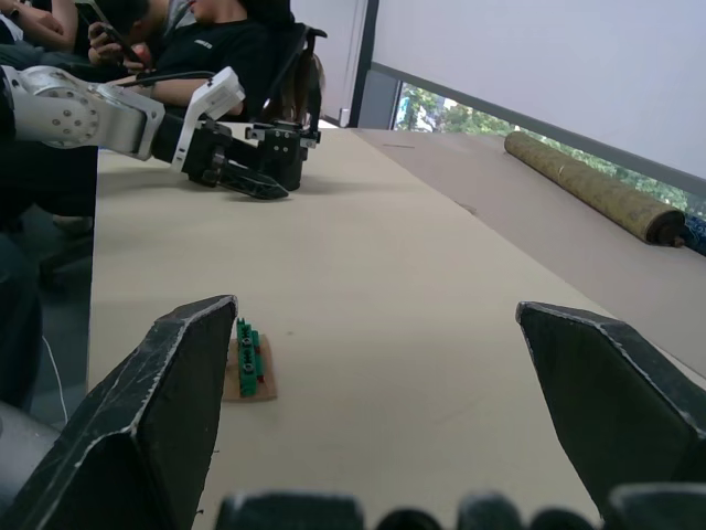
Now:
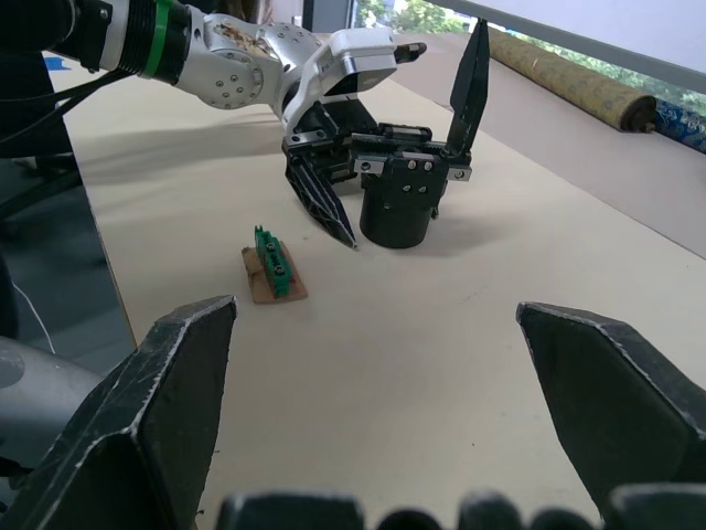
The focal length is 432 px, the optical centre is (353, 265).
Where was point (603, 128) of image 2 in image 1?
[629, 239]
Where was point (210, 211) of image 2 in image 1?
[202, 295]
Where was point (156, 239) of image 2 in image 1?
[141, 319]
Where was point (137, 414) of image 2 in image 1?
on the gripper
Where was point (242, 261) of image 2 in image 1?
hidden
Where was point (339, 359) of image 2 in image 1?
[291, 477]
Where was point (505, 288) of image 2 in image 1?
[494, 411]
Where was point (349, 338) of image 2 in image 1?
[308, 452]
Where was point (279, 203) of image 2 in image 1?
[273, 294]
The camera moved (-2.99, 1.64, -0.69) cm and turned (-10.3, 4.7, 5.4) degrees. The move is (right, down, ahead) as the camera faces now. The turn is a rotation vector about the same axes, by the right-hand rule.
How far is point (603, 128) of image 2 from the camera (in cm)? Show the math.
Same point in image 1: (629, 239)
Lens distortion: small
Without the rotation = (629, 239) rotated by (10.3, -4.7, -5.4) degrees = (582, 138)
Disparity in x = 582 - 603 = -21 px
Pixels from centre = 582 - 353 = 229 px
Depth = (focal length * move right - pixels from centre * move ahead) / disparity = (432 * (-2.99) - 229 * (-0.69)) / (-21) = (-1291.68 - (-158.01)) / (-21) = -1133.67 / (-21) = 54.0 cm
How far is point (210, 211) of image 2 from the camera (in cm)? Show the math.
Same point in image 1: (202, 295)
Lens distortion: small
Without the rotation = (202, 295) rotated by (10.3, -4.7, -5.4) degrees = (161, 233)
Disparity in x = 161 - 210 = -49 px
Pixels from centre = 161 - 353 = -192 px
Depth = (focal length * move right - pixels from centre * move ahead) / disparity = (432 * (-2.99) - (-192) * (-0.69)) / (-49) = (-1291.68 - 132.48) / (-49) = -1424.16 / (-49) = 29.1 cm
